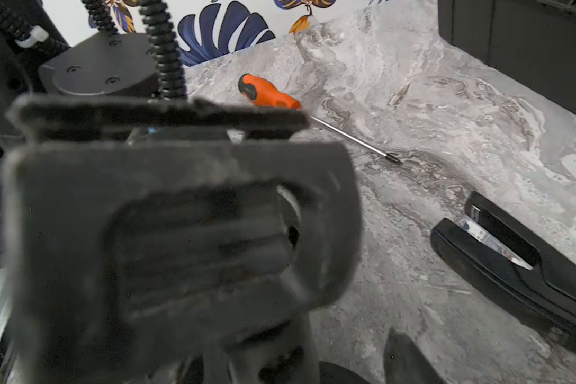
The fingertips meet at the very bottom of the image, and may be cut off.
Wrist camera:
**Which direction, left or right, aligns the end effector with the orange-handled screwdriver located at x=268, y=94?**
left

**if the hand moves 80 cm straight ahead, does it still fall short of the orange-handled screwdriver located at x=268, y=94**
no

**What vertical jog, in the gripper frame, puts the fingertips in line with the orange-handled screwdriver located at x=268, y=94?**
down by 5.2 cm

